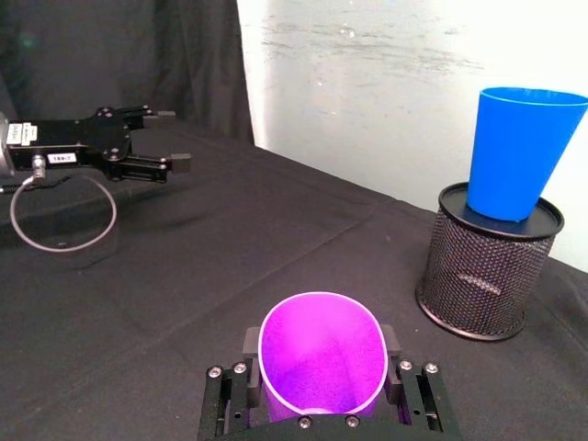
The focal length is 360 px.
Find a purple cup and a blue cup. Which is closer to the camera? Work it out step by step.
Purple cup: at (323, 356), depth: about 17.1 cm
Blue cup: at (525, 128), depth: about 21.4 cm
Depths: 17.1 < 21.4
Closer to the camera: purple cup
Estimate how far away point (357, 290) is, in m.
0.330
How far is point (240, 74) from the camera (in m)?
0.944
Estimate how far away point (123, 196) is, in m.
0.490
